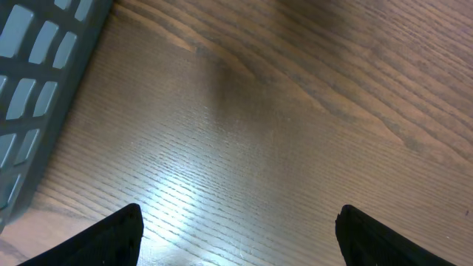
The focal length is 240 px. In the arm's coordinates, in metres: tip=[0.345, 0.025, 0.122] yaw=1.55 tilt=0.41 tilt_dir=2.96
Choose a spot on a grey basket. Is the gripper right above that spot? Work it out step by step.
Grey basket: at (37, 74)
Spot straight below the gripper: (227, 160)
Offset right in the image ~ -0.118 m
Offset up in the image ~ 0.066 m
Image right, in the arm's axes = (cos(yaw), sin(yaw)) = (cos(1.55), sin(1.55)) = (0.021, 1.000)
Image up, in the arm's axes = (-sin(yaw), cos(yaw)) = (-1.000, 0.021)
Move = offset right * image right + offset up * image up = -0.118 * (0.021, 1.000) + 0.066 * (-1.000, 0.021) = (-0.068, -0.117) m
New position = tip + move = (0.345, 0.025) + (-0.068, -0.117) = (0.277, -0.092) m
Length of the move = sqrt((-0.068)**2 + (-0.117)**2) = 0.135 m
Lined up (within 0.02 m)? 0.135 >= 0.02, so no
